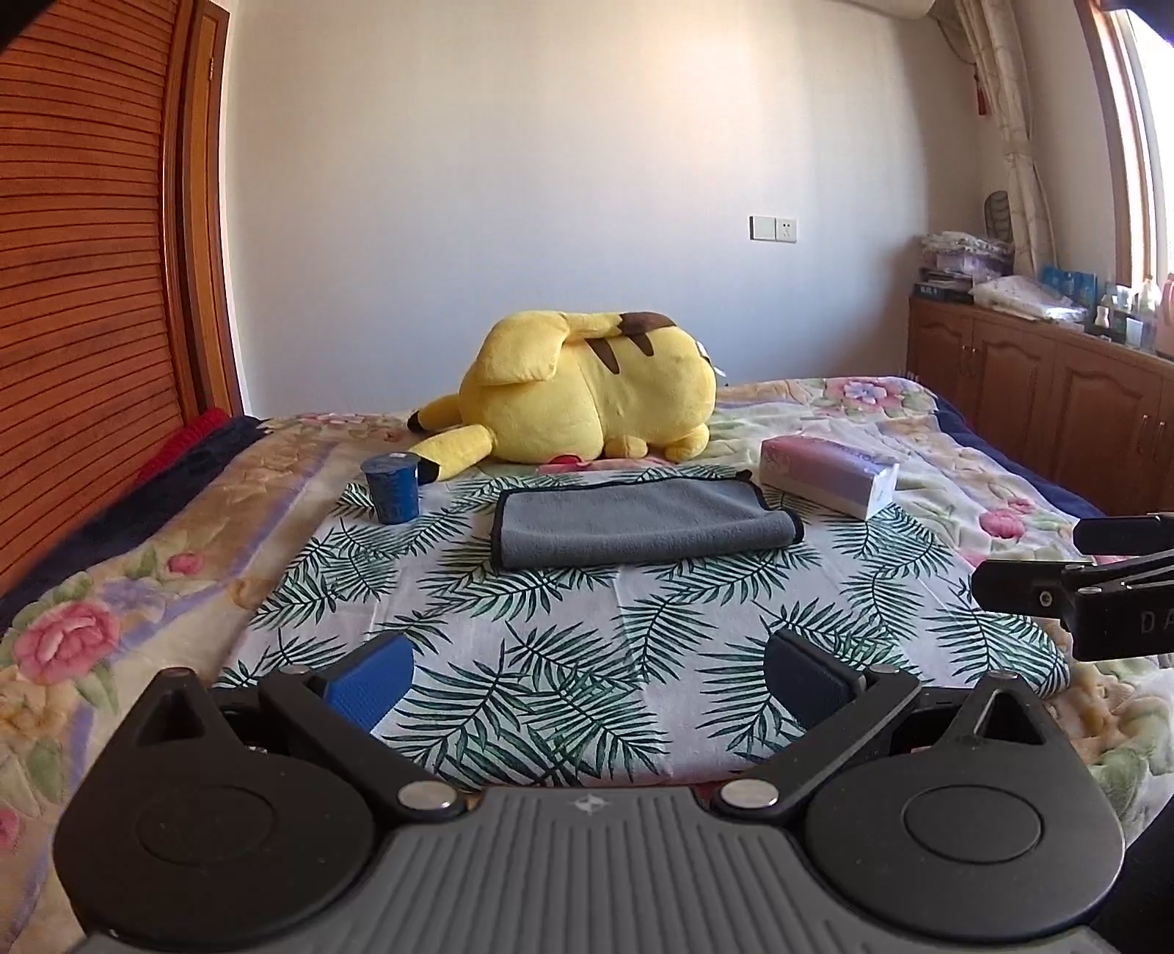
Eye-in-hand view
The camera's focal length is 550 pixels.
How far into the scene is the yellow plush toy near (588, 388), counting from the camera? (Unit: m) I'd estimate 0.776 meters.
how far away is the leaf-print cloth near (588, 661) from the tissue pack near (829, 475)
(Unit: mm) The distance is about 368 millimeters.
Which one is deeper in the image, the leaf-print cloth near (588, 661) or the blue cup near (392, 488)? The more distant is the blue cup.
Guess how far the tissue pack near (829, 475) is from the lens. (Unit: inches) It's about 22.7 inches away.
